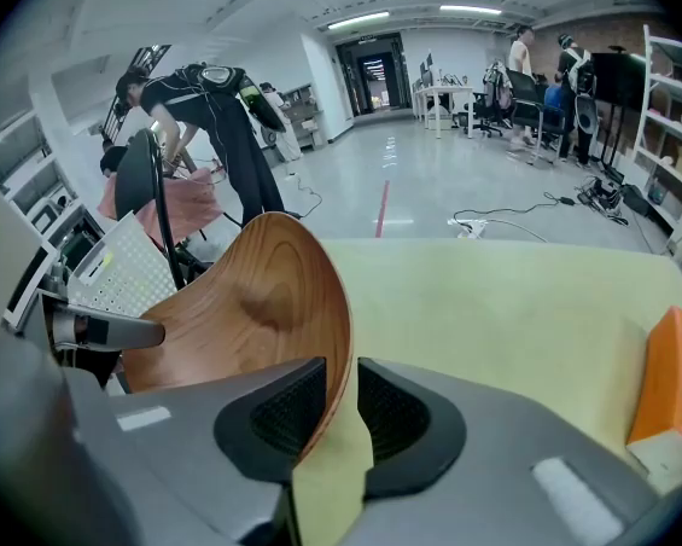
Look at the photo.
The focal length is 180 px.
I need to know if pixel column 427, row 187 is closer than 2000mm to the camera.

Yes.

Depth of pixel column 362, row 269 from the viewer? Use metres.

It's 0.237m away.

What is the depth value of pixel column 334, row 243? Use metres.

It's roughly 0.288m from the lens.

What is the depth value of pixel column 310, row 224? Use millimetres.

Around 1219mm.

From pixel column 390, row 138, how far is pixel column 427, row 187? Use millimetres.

Approximately 2046mm.

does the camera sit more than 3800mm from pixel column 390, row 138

No.

